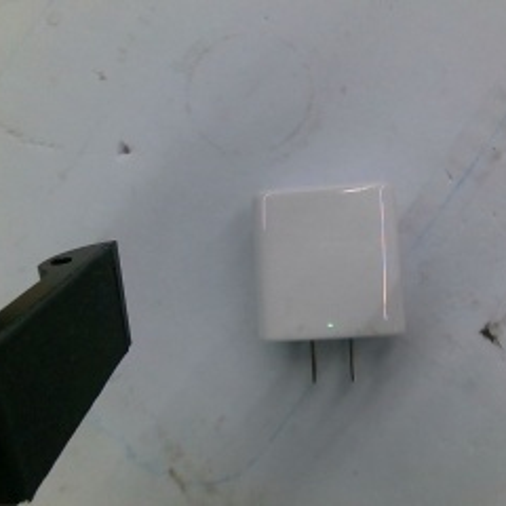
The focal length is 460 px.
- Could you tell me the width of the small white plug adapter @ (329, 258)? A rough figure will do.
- Something like 5 cm.
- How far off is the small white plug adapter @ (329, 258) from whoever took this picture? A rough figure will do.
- 14 cm, roughly.
